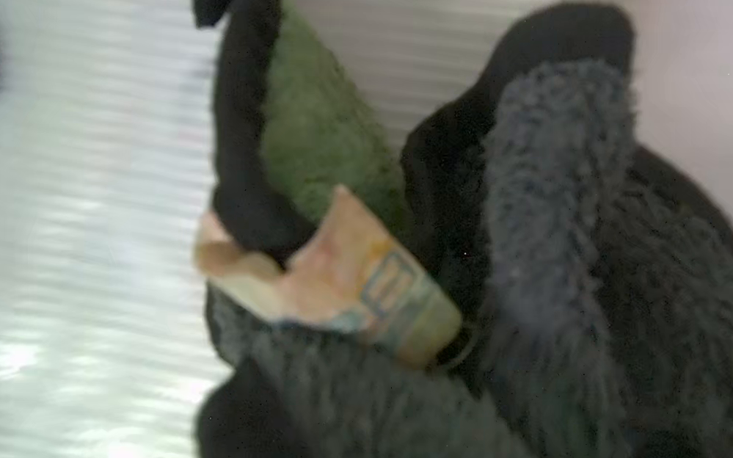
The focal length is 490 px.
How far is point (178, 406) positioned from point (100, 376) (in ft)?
0.073

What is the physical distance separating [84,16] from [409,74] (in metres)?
0.082

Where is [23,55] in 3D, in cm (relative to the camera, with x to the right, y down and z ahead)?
(-8.4, -4.1, 13.5)

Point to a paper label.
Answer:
[343,274]

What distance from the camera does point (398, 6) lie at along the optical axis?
0.107 m

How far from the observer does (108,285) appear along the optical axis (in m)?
0.135

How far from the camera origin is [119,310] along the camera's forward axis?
13.5cm

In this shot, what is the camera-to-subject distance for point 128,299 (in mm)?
134

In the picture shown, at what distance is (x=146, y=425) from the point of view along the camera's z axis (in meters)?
0.136

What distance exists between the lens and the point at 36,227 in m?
0.139

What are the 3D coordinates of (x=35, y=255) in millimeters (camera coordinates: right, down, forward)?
(-83, 6, 140)

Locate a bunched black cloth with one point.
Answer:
[571,381]

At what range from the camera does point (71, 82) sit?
13.2 cm

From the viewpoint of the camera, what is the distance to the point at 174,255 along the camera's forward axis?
129 mm

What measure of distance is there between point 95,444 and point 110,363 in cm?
2.1

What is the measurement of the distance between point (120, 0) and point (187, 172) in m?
0.041
